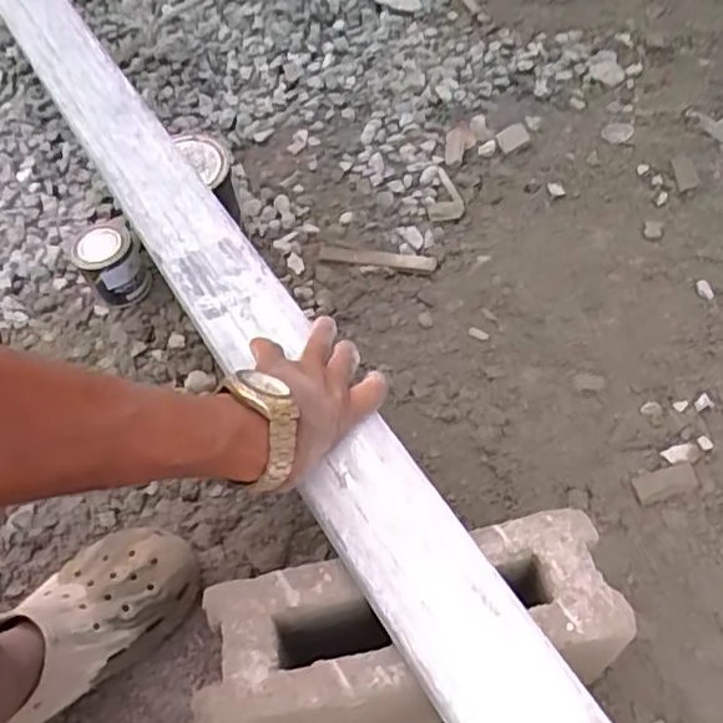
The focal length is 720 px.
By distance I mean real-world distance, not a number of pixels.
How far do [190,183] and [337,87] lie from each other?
19.88 inches

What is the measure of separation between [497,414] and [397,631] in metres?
0.383

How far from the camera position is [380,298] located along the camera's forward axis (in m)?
0.903

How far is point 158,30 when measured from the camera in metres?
1.218

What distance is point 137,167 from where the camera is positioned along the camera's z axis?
73.7cm

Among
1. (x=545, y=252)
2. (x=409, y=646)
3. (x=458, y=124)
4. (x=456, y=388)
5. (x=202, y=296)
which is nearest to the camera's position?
(x=409, y=646)

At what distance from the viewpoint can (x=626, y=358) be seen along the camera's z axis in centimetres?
82.8

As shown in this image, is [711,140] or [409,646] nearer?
[409,646]

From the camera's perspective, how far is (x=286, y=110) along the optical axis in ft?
3.639

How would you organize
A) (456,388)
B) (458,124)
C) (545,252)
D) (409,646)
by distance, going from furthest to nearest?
(458,124) > (545,252) > (456,388) > (409,646)

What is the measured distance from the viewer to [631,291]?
0.890 m

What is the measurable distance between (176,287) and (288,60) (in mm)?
667

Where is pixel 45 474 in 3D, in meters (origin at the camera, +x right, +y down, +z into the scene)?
(-0.148, 0.053, 0.339)

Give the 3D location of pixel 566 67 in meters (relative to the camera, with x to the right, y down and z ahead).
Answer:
(0.314, -0.449, 1.109)

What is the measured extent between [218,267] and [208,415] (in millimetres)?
249

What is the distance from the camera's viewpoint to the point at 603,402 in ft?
2.608

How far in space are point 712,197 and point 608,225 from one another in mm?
136

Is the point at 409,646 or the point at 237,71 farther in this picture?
the point at 237,71

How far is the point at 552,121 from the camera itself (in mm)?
1052

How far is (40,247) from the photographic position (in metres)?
1.001

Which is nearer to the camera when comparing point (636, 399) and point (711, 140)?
point (636, 399)

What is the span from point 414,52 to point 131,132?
2.035ft

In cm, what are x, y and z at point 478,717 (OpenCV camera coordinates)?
(6.8, 20.6, 42.0)
